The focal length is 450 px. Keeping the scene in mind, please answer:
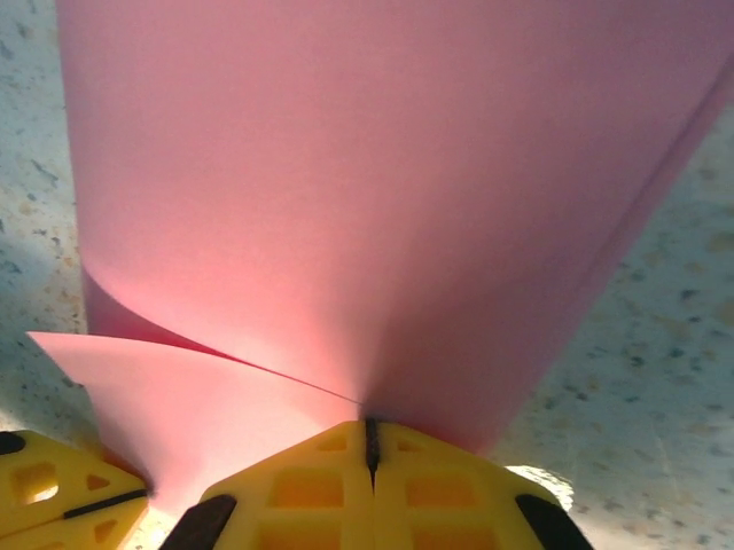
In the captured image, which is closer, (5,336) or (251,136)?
(251,136)

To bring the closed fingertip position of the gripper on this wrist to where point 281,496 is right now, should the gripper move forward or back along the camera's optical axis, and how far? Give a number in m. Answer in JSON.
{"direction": "back", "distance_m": 0.024}

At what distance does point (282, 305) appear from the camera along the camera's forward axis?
86 millimetres

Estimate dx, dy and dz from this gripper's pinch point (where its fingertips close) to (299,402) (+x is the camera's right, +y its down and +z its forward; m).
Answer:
(-0.016, -0.008, 0.003)

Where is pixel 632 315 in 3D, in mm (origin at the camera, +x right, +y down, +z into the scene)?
(38, 5, 64)

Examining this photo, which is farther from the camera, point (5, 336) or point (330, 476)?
point (5, 336)

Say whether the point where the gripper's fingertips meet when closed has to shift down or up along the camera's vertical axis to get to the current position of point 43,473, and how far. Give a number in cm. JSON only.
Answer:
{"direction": "down", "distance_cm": 1.9}

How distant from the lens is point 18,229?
4.12 inches

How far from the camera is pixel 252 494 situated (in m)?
0.063

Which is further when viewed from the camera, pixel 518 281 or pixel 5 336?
pixel 5 336

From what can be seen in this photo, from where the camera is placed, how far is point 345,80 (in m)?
0.063

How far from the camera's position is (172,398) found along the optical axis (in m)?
0.112

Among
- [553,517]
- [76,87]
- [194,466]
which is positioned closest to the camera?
[553,517]

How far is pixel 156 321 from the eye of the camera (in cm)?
10.1

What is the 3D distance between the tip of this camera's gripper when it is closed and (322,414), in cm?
1.3

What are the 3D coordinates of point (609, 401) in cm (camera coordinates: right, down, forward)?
(3.9, 2.0, 7.1)

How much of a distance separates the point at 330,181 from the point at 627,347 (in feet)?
0.169

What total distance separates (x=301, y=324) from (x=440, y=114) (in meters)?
0.046

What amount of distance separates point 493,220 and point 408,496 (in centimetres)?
4.2

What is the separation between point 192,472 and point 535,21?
13.1cm

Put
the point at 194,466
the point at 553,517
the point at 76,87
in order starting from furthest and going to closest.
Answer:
the point at 194,466, the point at 76,87, the point at 553,517

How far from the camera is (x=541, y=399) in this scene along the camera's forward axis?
0.076 metres

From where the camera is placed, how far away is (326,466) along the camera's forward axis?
0.233ft

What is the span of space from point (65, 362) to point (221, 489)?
0.282 feet

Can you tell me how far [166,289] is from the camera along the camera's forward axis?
0.095m

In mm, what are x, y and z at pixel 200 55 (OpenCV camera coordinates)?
(-26, -35, 69)

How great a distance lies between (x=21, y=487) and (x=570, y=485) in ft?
0.445
